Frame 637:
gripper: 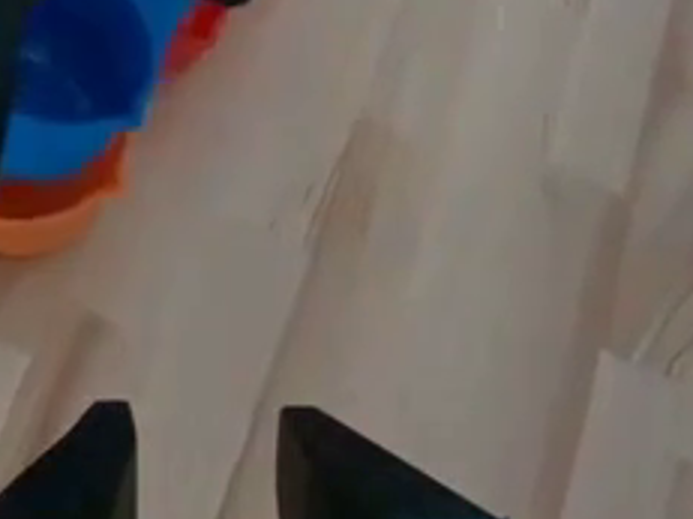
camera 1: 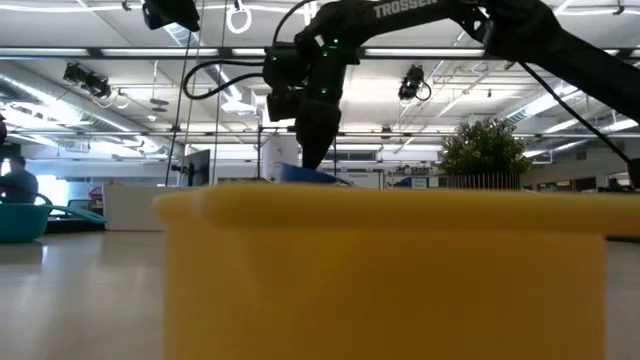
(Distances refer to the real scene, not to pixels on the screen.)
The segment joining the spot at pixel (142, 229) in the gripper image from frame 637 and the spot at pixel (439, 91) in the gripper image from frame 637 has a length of 16.3 centimetres.
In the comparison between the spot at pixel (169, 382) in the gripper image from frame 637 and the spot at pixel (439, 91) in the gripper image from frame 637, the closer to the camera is the spot at pixel (169, 382) in the gripper image from frame 637.
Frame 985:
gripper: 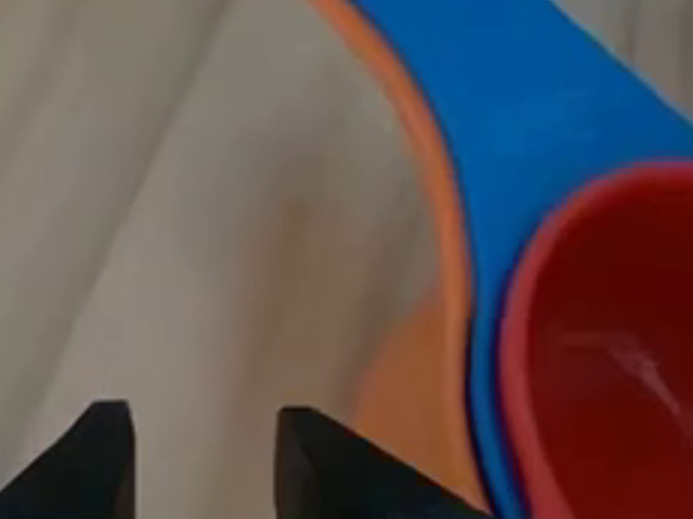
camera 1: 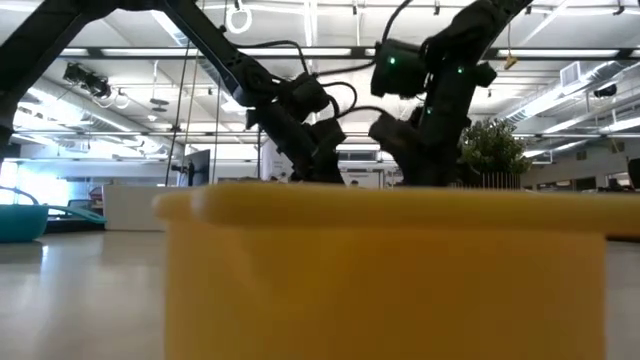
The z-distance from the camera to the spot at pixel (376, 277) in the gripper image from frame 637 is 44.2 centimetres.
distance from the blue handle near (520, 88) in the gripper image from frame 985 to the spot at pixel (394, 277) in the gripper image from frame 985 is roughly 5.5 centimetres
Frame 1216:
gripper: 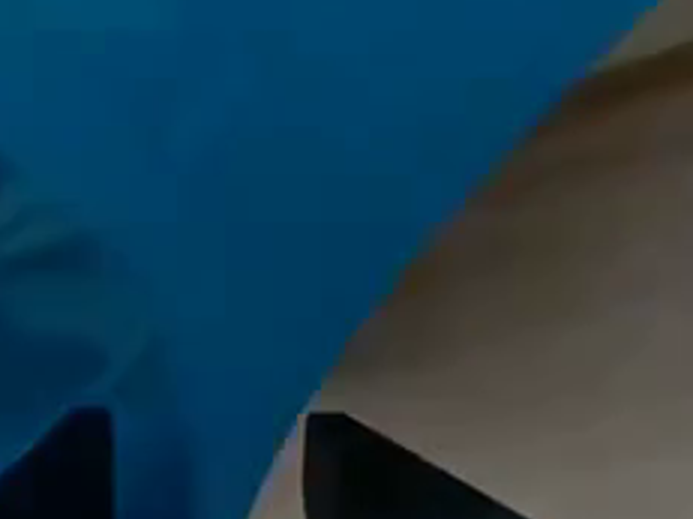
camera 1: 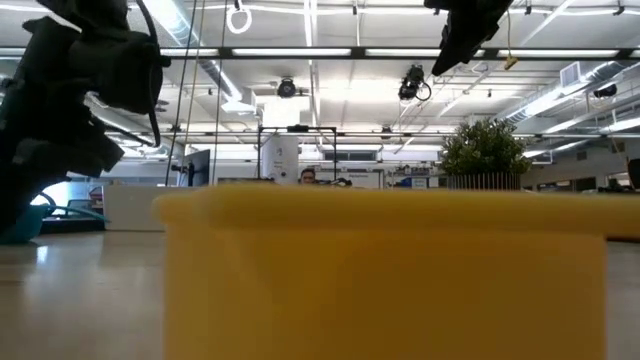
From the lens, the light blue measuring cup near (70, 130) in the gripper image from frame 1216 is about 8.7 centimetres away.
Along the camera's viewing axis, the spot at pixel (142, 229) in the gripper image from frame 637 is 41.0 centimetres out.
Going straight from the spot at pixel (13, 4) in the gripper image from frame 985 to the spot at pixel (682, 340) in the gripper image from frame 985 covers 13.9 centimetres.
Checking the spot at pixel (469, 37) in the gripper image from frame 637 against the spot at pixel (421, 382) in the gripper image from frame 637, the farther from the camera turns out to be the spot at pixel (469, 37) in the gripper image from frame 637.
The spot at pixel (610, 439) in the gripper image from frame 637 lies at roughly 45.7 centimetres from the camera.
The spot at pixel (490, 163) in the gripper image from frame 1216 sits 10.6 centimetres from the camera.
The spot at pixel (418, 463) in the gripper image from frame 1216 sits 9.3 centimetres from the camera.
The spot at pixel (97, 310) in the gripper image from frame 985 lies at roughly 17.2 centimetres from the camera.
